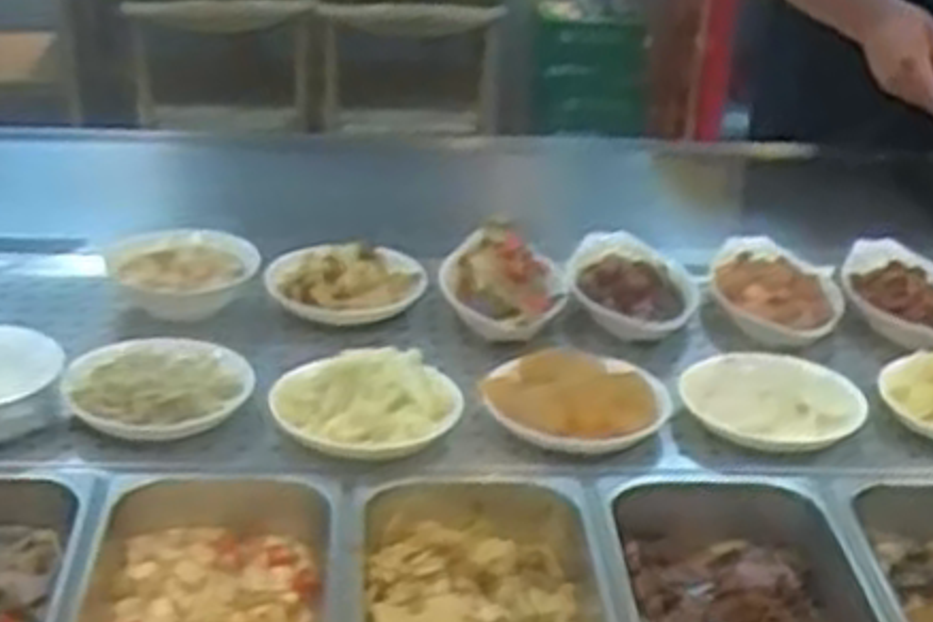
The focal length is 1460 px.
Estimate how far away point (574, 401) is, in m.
1.155
